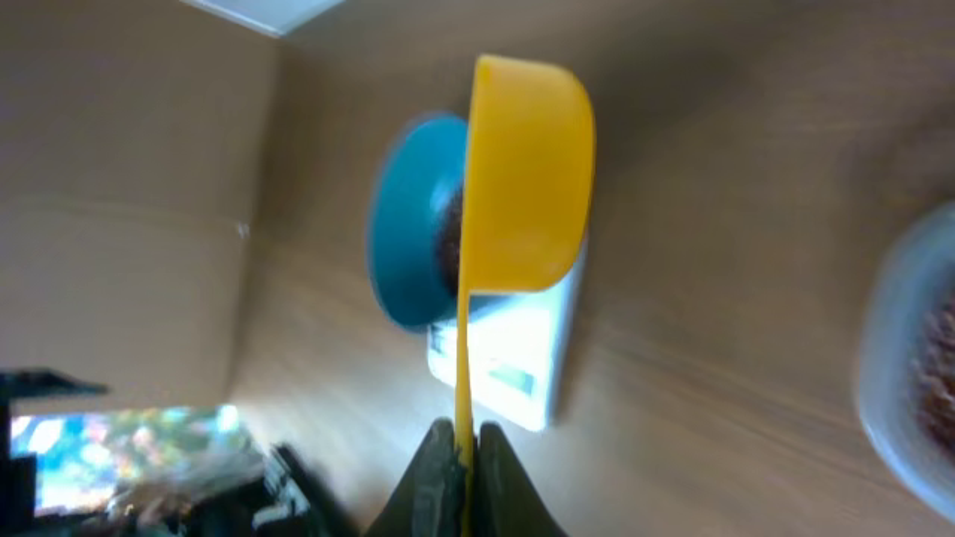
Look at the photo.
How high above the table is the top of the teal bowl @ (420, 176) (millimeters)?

approx. 99 millimetres

